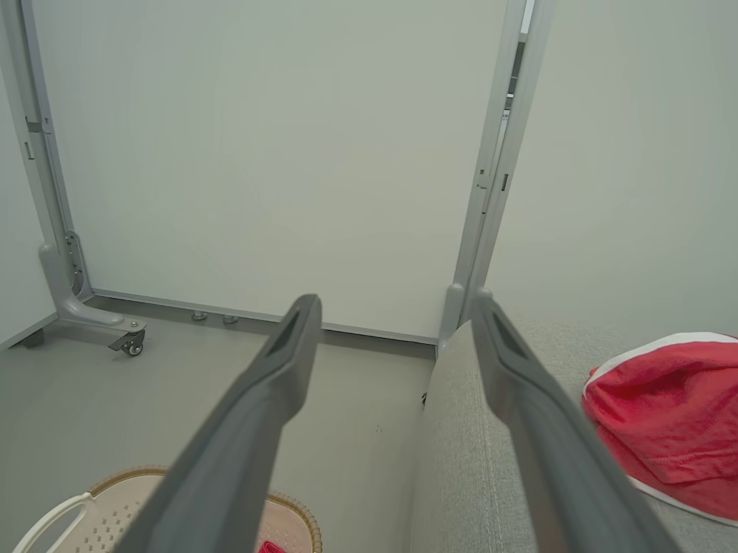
Give me the depth of the surface at [619, 78]. Measure in cm. 67.4 cm.
Give me the depth of the surface at [664, 79]. Measure in cm. 66.2 cm.
Give me the depth of the surface at [626, 187]. Measure in cm. 74.4 cm.
